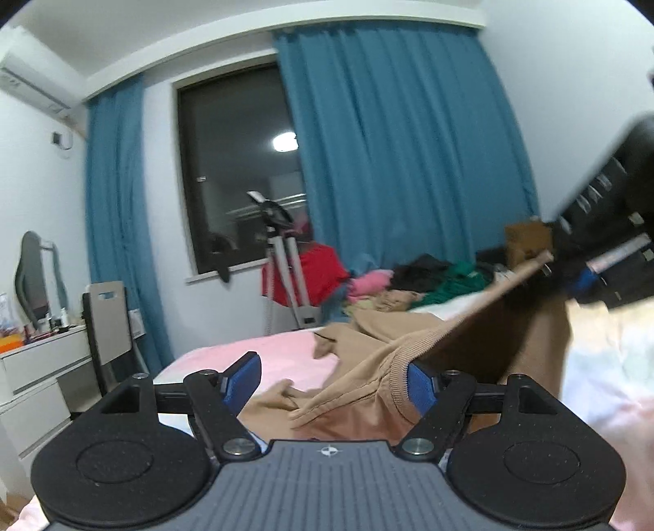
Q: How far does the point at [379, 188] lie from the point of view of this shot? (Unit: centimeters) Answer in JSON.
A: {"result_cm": 172.7}
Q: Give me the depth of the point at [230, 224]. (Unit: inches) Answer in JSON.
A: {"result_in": 74.1}
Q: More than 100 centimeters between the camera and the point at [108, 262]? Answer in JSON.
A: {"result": true}
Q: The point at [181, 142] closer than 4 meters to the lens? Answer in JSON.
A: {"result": true}
